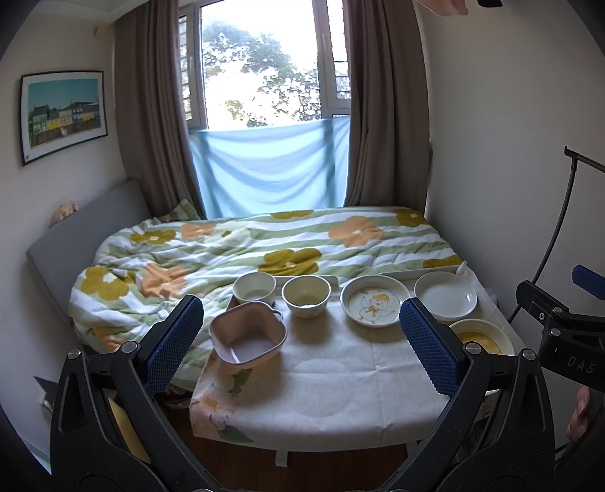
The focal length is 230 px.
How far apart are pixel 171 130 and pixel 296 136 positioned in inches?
33.76

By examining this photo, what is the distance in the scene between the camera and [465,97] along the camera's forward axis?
30.29 inches

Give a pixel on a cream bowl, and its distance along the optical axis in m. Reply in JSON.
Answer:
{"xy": [306, 295], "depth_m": 0.572}

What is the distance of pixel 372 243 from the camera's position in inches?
43.36

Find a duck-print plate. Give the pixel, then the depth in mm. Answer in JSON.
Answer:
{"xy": [374, 301], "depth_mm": 552}

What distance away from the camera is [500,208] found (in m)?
0.702

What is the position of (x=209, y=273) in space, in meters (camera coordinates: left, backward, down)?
(0.421, -0.987, 0.182)

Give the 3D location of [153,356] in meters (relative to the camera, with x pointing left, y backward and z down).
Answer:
(0.054, -0.063, 0.045)

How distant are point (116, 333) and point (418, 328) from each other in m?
0.954

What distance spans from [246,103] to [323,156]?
653 millimetres

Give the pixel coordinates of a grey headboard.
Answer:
(76, 235)

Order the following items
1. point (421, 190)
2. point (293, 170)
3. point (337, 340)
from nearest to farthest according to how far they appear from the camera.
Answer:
point (337, 340) → point (421, 190) → point (293, 170)

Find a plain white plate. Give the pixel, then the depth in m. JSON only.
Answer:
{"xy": [445, 294], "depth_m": 0.534}

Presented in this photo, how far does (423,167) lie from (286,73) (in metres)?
1.095

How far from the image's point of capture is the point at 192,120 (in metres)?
1.371

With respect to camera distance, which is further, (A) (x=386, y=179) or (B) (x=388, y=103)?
(A) (x=386, y=179)

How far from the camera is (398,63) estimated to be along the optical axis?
1.050 m

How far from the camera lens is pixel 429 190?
134.5 centimetres

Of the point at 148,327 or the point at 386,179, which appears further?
the point at 386,179

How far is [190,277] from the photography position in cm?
96.8

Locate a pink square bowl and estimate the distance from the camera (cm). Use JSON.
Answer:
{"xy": [248, 337], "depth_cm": 48.3}

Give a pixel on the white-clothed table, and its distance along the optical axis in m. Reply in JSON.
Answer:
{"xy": [333, 382], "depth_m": 0.370}

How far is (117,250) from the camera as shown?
93.5cm
